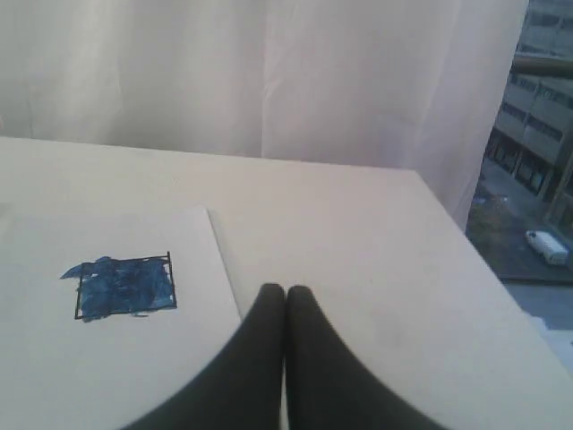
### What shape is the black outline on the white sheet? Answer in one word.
Square

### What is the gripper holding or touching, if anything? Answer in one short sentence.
The gripper does not appear to be holding or touching anything.

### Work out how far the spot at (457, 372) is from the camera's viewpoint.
37.2 cm

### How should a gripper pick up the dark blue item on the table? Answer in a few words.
Pinch an edge and lift gently

